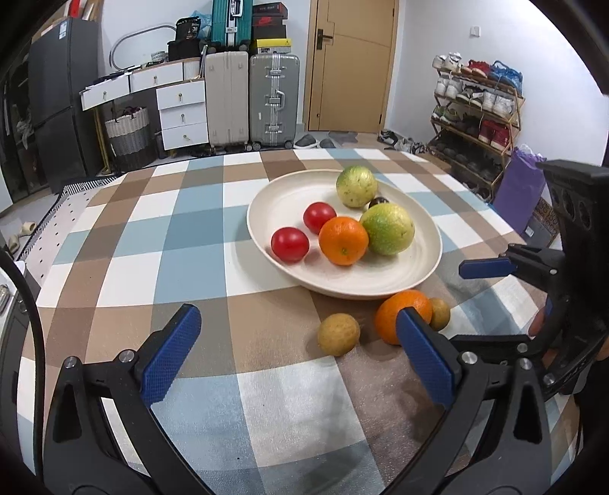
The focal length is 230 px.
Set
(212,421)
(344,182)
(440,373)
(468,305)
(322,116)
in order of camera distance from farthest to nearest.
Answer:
(322,116)
(344,182)
(468,305)
(212,421)
(440,373)

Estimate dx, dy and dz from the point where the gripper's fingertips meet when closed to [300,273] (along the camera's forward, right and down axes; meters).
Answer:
(0.095, 0.003, -0.002)

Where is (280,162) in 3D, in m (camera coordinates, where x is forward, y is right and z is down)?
(0.430, -0.034, -0.147)

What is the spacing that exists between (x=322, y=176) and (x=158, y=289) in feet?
0.897

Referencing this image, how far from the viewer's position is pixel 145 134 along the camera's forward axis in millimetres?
1472

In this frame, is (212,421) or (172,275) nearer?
(212,421)

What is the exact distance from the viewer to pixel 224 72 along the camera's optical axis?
4.339ft

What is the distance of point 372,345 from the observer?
179 millimetres

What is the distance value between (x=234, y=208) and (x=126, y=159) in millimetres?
1965

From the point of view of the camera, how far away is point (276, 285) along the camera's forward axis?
8.76 inches

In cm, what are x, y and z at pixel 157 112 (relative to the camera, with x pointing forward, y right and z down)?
(151.2, -119.5, -107.6)

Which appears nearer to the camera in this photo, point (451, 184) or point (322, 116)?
point (451, 184)

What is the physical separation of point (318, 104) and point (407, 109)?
1012mm

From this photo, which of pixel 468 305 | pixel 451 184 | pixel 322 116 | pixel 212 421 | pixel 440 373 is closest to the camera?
pixel 440 373

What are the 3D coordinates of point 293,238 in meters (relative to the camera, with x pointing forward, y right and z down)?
(0.226, -0.005, -0.001)

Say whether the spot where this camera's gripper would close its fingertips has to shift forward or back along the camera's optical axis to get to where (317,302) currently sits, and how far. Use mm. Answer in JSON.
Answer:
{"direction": "forward", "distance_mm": 80}

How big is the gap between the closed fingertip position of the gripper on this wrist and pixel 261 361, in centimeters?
7.5

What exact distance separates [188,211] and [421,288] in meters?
0.309

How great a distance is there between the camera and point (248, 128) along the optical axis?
1.671m

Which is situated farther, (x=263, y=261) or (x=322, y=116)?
(x=322, y=116)

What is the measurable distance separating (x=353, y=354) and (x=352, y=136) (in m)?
2.540

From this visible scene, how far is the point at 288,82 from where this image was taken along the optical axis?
1.453 meters

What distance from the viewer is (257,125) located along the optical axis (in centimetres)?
166.2

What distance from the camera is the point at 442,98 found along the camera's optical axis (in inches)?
55.27

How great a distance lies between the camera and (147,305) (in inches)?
7.37

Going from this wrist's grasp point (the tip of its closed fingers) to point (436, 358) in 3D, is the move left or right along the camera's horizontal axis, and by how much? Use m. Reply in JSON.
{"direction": "right", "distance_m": 0.051}

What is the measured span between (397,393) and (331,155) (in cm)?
45.2
